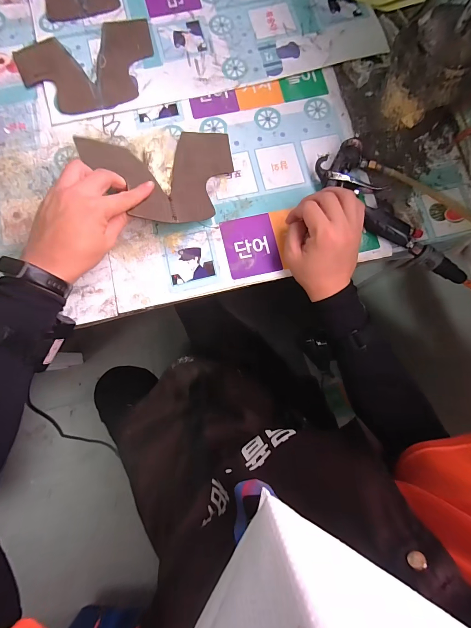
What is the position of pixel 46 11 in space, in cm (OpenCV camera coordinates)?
(-29.9, -48.0, 46.6)

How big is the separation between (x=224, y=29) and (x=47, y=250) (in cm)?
45.3

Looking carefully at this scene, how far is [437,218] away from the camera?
41.8 centimetres

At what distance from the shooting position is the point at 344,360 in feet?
1.31

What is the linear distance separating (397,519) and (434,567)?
3.8 cm

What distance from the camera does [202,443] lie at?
0.48m

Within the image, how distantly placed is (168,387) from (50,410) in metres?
0.66

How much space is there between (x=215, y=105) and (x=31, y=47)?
299mm

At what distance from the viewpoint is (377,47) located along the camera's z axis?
0.44 meters

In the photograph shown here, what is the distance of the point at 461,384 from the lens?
54.9 cm

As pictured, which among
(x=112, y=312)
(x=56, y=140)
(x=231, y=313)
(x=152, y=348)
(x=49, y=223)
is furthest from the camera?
(x=152, y=348)

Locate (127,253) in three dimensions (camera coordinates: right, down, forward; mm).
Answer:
(-146, -83, 408)

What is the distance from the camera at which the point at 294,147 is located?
0.43 metres

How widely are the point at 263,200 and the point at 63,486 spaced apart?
1207 mm

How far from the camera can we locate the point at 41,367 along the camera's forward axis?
36.0 cm

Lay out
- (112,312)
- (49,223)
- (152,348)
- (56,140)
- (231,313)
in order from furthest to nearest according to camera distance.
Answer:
(152,348), (231,313), (56,140), (112,312), (49,223)

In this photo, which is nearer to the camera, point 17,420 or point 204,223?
point 17,420

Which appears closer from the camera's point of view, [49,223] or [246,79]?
[49,223]

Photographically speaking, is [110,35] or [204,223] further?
[110,35]

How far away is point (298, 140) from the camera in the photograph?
43.6 centimetres

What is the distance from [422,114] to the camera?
0.37 metres

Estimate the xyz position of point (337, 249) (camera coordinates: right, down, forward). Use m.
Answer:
(0.120, -0.076, 0.347)

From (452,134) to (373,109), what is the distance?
124mm
